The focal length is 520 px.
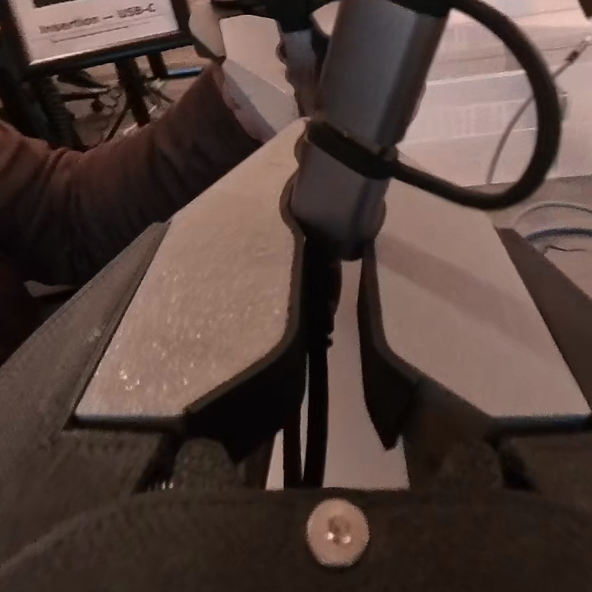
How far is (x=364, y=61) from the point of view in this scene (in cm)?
6.9

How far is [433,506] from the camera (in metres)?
0.057

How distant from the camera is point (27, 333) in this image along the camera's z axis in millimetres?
412

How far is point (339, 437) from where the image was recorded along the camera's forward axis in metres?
0.288

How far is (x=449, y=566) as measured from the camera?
0.177ft

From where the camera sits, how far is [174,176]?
0.365 meters

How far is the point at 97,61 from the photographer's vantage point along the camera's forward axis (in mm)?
685

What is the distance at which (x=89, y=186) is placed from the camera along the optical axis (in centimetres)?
40.1

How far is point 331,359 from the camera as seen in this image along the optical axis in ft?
1.057

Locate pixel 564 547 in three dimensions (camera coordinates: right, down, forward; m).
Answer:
(0.026, 0.022, 0.054)
